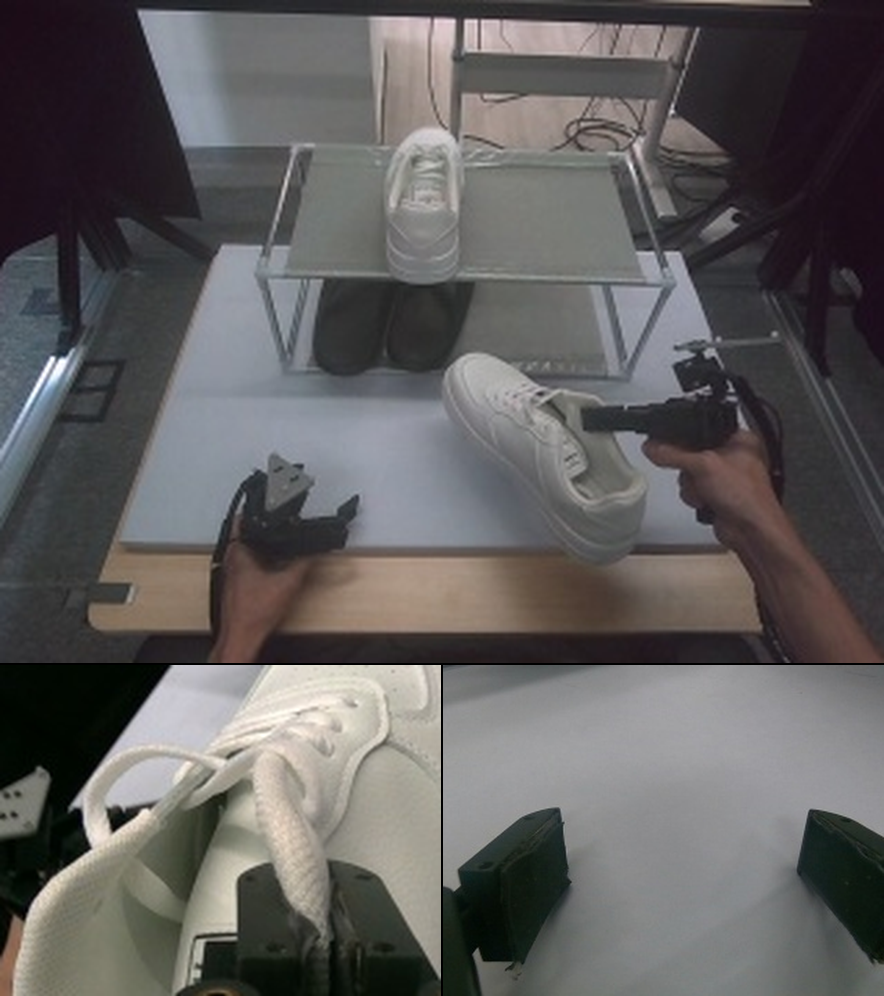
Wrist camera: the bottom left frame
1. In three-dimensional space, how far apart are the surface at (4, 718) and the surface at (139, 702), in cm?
~30.5 centimeters
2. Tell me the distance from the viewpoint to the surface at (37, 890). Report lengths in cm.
39.2 centimeters or so.
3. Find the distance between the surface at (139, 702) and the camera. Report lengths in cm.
Looks like 139.0 centimeters.
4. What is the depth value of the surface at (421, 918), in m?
I'd estimate 0.140 meters.
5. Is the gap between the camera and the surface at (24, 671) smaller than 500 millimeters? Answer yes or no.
No.
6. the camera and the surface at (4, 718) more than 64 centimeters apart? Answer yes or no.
Yes.
